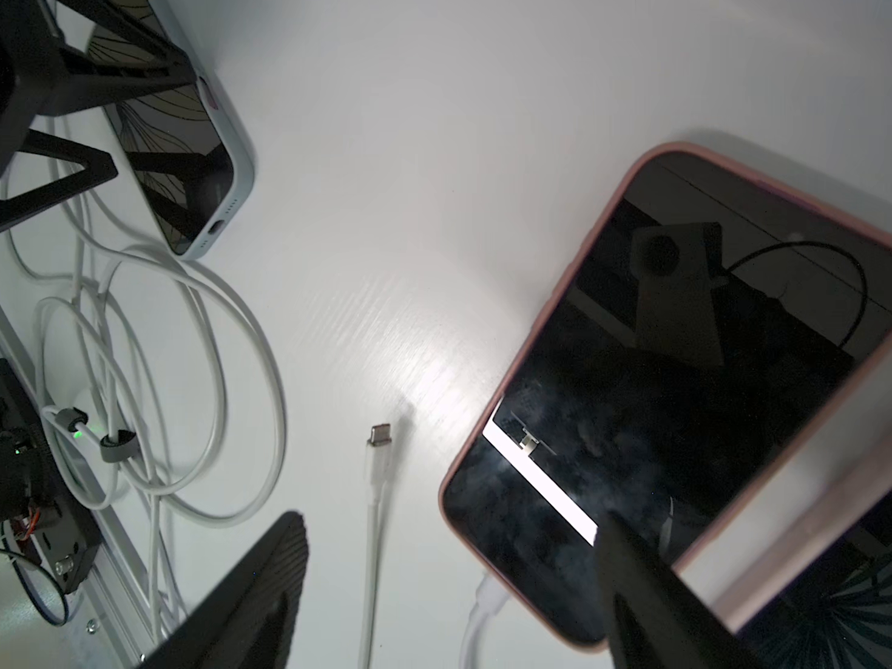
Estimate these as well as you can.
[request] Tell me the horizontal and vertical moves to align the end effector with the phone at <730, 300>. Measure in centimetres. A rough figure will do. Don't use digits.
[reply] Eight centimetres to the right; four centimetres up
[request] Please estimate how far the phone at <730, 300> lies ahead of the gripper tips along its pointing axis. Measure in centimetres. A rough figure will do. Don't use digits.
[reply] Four centimetres
